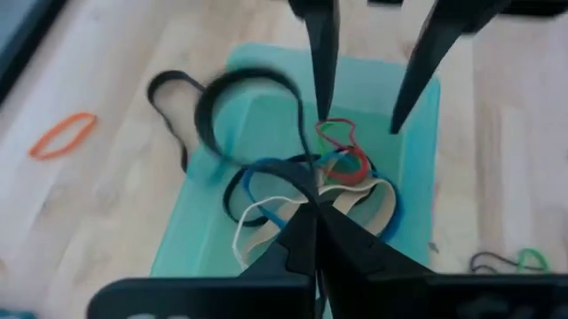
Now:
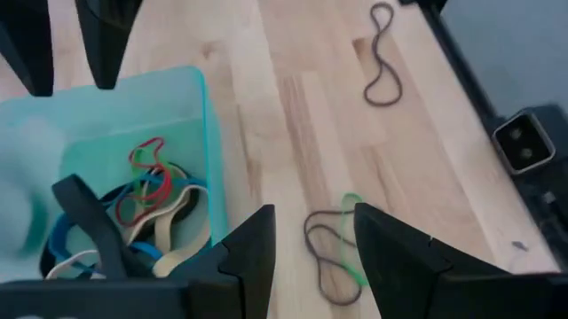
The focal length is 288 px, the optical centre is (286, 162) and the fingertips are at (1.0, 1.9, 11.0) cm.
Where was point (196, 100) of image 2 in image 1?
[391, 98]
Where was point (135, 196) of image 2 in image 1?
[322, 167]
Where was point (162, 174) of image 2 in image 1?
[356, 158]
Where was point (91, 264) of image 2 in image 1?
[272, 210]
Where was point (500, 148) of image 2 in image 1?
out of view
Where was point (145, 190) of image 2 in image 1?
[332, 165]
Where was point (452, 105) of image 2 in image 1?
out of view
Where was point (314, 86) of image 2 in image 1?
[515, 125]
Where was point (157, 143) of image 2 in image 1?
[349, 126]
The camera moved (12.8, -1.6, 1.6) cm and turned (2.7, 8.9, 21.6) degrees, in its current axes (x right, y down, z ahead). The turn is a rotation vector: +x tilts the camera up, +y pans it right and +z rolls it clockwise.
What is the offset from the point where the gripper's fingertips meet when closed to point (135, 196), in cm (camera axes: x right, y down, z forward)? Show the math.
Same point in image 1: (322, 167)
Lens distortion: small
Without the rotation = (322, 167) rotated by (-2.7, -8.9, -21.6) degrees = (280, 175)
Shift in x = 280 - 135 = 145 px
Pixels from centre = 280 - 286 = -6 px
Depth = (focal length × move right - pixels from centre × move ahead) / shift = (288 × 12.8 - (-6) × 1.6) / 145 = (3686.4 - (-9.6)) / 145 = 3696 / 145 = 25.5 cm
Right of the camera = (x - centre x) × depth / focal length = (135 - 286) × 25.5 / 288 = -13.4 cm
Down from the camera = (y - centre y) × depth / focal length = (196 - 162) × 25.5 / 288 = 3.0 cm
From the fingertips = (right, down, depth) - fingertips = (-13.4, 3.0, 25.5) - (1.0, 1.9, 11.0) = (-14.4, 1.1, 14.5) cm
Would closing now pinch that exact spot? no
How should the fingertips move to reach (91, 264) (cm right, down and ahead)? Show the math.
Same point in image 1: (272, 210)
Lens distortion: small
Without the rotation = (272, 210) rotated by (-2.7, -8.9, -21.6) degrees = (249, 235)
Shift in x = 249 - 91 = 158 px
Pixels from centre = 249 - 286 = -37 px
Depth = (focal length × move right - pixels from centre × move ahead) / shift = (288 × 12.8 - (-37) × 1.6) / 158 = (3686.4 - (-59.2)) / 158 = 3745.6 / 158 = 23.7 cm
Right of the camera ≈ -16.2 cm
Down from the camera ≈ 8.5 cm
From the fingertips = (right, down, depth) - fingertips = (-16.2, 8.5, 23.7) - (1.0, 1.9, 11.0) = (-17.2, 6.6, 12.7) cm
Would closing now pinch that exact spot? no
